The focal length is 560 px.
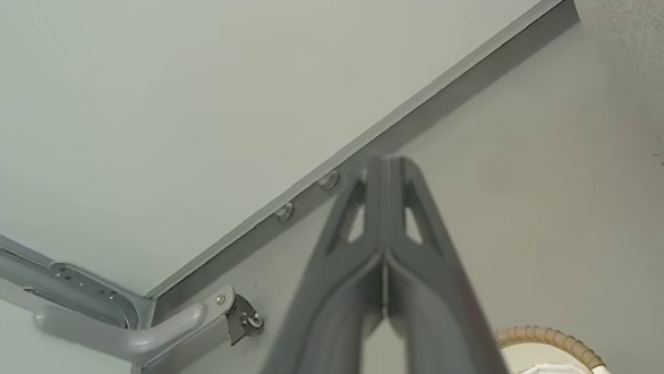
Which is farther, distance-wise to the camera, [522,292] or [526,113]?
[526,113]

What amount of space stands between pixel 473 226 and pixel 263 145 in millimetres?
307

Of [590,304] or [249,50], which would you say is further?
[249,50]

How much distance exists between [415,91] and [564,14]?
0.22 metres

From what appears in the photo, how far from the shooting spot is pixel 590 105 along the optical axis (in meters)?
0.60

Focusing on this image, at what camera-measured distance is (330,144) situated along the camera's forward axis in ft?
2.57

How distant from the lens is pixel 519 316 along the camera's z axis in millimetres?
554

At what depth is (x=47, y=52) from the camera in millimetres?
656

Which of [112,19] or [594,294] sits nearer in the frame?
[594,294]

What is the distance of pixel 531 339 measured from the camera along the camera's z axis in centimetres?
38.1

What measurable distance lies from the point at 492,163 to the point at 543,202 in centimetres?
9.3

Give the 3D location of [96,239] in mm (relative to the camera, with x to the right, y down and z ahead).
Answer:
(-352, 78, 866)

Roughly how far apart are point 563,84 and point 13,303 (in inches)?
30.03

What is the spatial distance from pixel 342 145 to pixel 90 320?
1.424ft

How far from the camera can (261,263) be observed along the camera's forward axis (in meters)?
0.91

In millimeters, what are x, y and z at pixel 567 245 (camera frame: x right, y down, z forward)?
(234, 58, 549)

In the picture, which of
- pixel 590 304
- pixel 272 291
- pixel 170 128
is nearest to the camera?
pixel 590 304

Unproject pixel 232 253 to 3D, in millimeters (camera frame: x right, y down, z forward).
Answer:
(-162, 108, 946)

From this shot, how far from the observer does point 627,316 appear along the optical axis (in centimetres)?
47.5

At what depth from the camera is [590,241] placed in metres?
0.53

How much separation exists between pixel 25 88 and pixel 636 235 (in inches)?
27.55

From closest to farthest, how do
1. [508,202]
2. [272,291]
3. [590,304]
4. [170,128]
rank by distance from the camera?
[590,304]
[508,202]
[170,128]
[272,291]

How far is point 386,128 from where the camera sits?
32.68 inches
